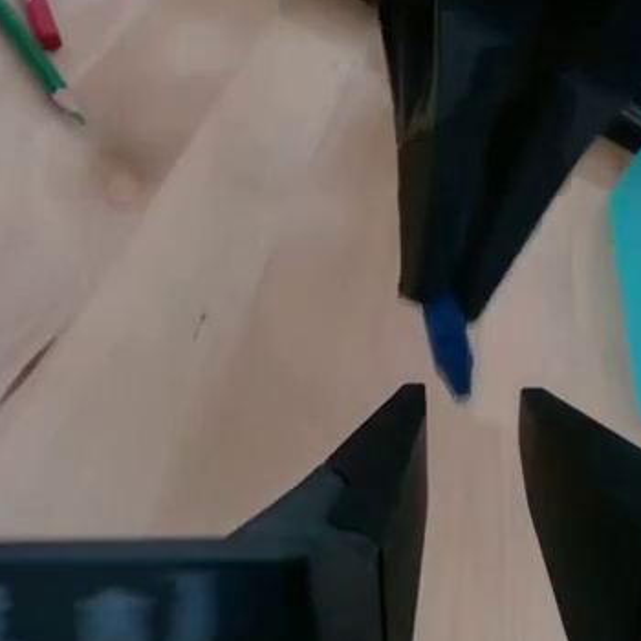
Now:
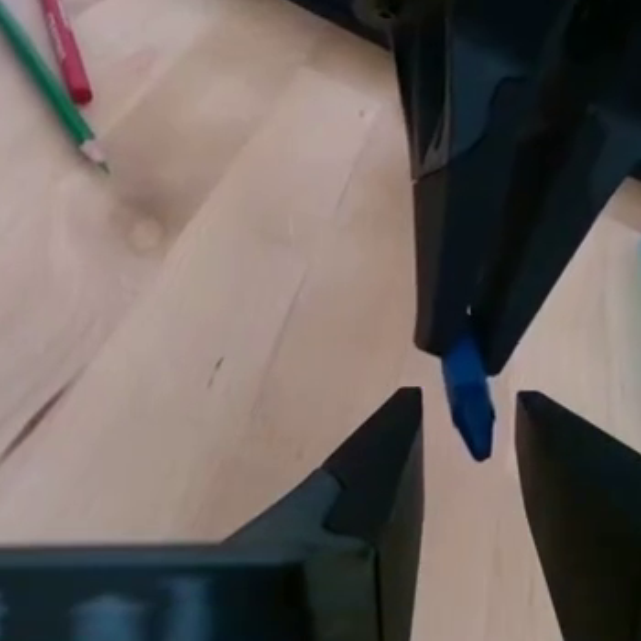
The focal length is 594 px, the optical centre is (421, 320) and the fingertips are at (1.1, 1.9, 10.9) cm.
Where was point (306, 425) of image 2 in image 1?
[290, 378]
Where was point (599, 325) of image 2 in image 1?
[566, 277]
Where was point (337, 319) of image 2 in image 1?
[316, 273]
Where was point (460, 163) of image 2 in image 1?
[444, 129]
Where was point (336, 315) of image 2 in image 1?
[314, 269]
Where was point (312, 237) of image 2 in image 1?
[287, 191]
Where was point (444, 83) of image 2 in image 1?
[431, 51]
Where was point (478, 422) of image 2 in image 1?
[458, 367]
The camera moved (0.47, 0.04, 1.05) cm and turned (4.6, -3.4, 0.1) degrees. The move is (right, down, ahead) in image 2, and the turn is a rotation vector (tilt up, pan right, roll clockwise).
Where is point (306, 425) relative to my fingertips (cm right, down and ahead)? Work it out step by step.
Same point in image 1: (290, 378)
Lens distortion: small
Without the rotation = (290, 378) rotated by (-4.6, 3.4, -0.1) degrees = (325, 426)
Parallax in x = 325 - 306 = 19 px
Pixels from centre = 325 - 421 = -96 px
Depth = (focal length × move right - pixels from centre × move ahead) / parallax = (594 × 0.47 - (-96) × 1.05) / 19 = (279.18 - (-100.8)) / 19 = 379.98 / 19 = 20.0 cm
Right of the camera = (x - centre x) × depth / focal length = (306 - 421) × 20.0 / 594 = -3.9 cm
Down from the camera = (y - centre y) × depth / focal length = (425 - 320) × 20.0 / 594 = 3.5 cm
From the fingertips = (right, down, depth) - fingertips = (-3.9, 3.5, 20.0) - (1.1, 1.9, 10.9) = (-5.0, 1.6, 9.1) cm
Between the fingers? no
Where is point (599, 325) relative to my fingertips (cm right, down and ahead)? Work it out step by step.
Same point in image 1: (566, 277)
Lens distortion: small
Without the rotation = (566, 277) rotated by (-4.6, 3.4, -0.1) degrees = (603, 324)
Parallax in x = 603 - 599 = 4 px, too small to triangulate
Estimated depth ≈ 29.1 cm
Right of the camera = (x - centre x) × depth / focal length = (599 - 421) × 29.1 / 594 = 8.7 cm
Down from the camera = (y - centre y) × depth / focal length = (325 - 320) × 29.1 / 594 = 0.2 cm
From the fingertips = (right, down, depth) - fingertips = (8.7, 0.2, 29.1) - (1.1, 1.9, 10.9) = (7.6, -1.7, 18.2) cm
Between the fingers? no
